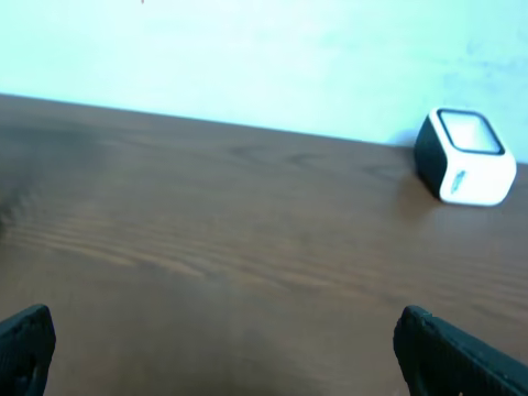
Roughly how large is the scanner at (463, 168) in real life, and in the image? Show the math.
True size ~ 12.5 cm
Edges: (459, 204), (471, 112)
Apparent size = sqrt((471 - 459)**2 + (204 - 112)**2) = 93 px
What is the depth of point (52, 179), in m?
0.422
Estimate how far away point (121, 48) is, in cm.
55.8
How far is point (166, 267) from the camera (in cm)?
32.1
